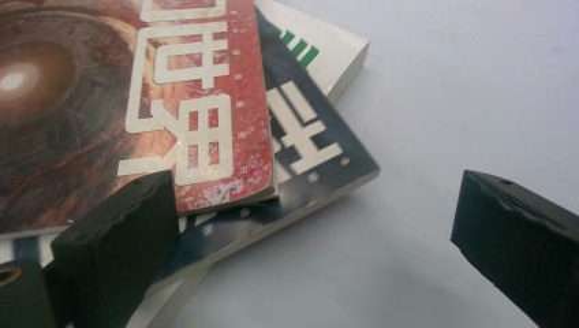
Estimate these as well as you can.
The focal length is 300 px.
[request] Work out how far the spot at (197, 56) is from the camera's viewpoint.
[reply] 115 mm
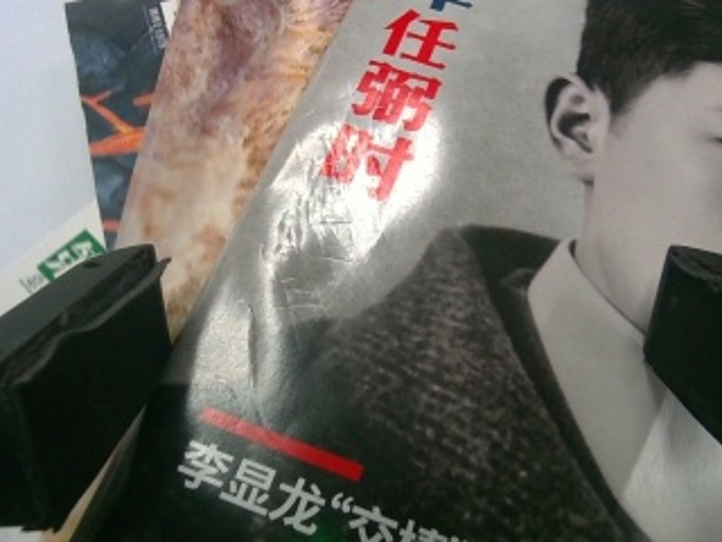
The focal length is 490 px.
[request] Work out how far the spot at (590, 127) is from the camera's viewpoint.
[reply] 104 mm
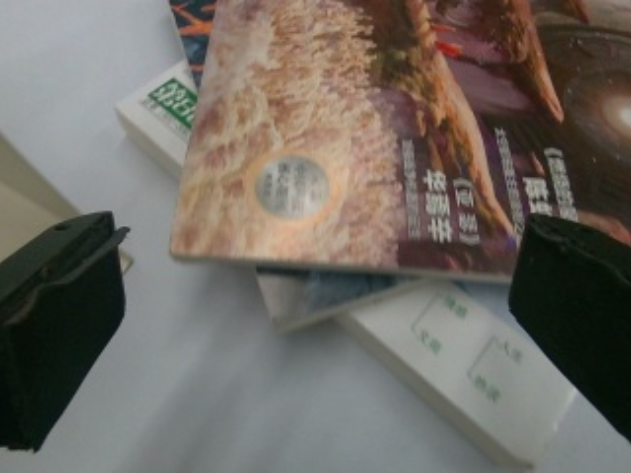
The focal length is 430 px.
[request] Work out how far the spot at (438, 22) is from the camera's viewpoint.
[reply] 179 mm
